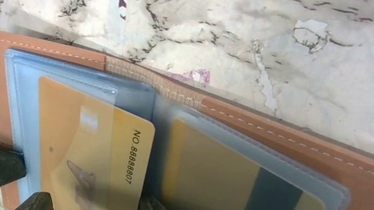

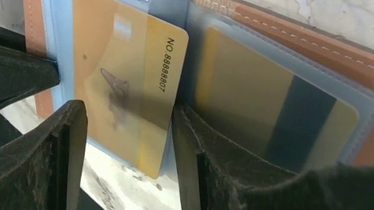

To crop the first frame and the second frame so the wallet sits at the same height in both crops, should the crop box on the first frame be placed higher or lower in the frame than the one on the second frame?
lower
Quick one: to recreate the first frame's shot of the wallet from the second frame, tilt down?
no
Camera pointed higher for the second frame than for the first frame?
no
